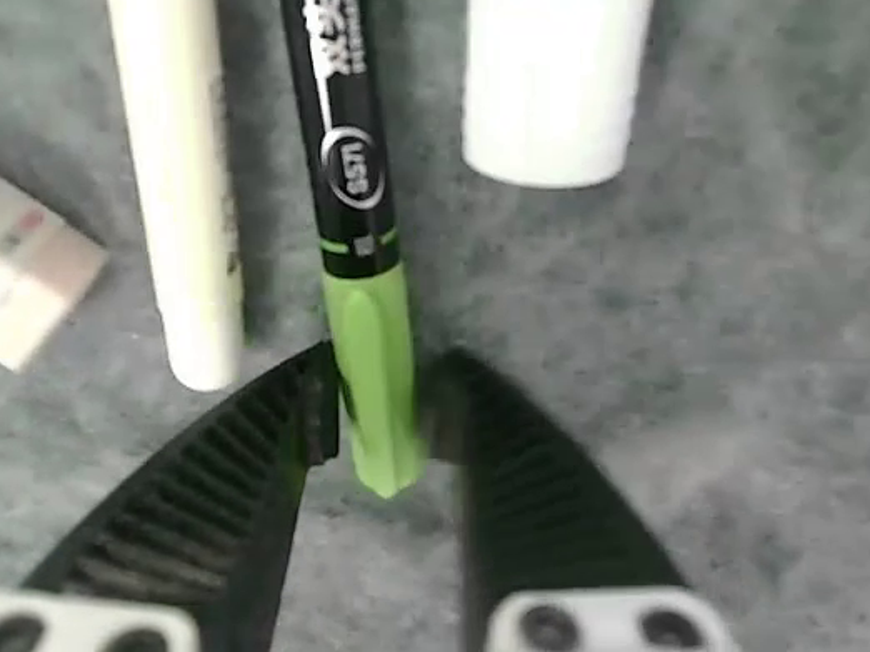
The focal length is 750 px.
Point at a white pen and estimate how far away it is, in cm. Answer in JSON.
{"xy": [169, 120], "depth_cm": 9.2}
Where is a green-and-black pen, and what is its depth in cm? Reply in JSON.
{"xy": [337, 137], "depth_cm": 9.4}
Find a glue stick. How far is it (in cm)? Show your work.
Pixel: (562, 4)
Endpoints: (467, 11), (649, 22)
Apparent size = √((649 - 467)² + (22 - 11)²) = 182 px
Actual size ≈ 2.0 cm
Distance = focal length × actual size / apparent size = 750 × 2.0 / 182 = 8.2 cm
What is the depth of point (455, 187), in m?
0.105
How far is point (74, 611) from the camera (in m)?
0.073
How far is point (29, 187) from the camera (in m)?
0.107
